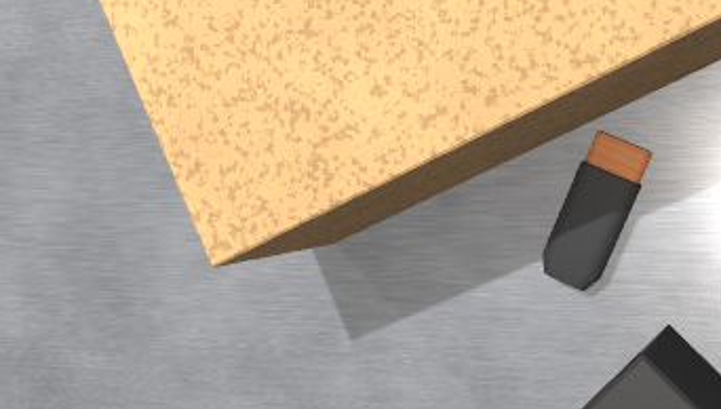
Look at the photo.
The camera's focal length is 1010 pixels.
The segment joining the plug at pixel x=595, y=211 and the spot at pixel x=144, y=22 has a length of 15.5 centimetres.
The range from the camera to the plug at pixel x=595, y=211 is 33.5 centimetres.
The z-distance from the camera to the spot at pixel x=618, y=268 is 34.4 centimetres.
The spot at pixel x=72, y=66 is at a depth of 43.6 centimetres.
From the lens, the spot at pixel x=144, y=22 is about 31.7 centimetres away.
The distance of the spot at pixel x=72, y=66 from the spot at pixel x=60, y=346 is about 12.0 centimetres.
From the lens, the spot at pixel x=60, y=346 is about 44.9 centimetres away.
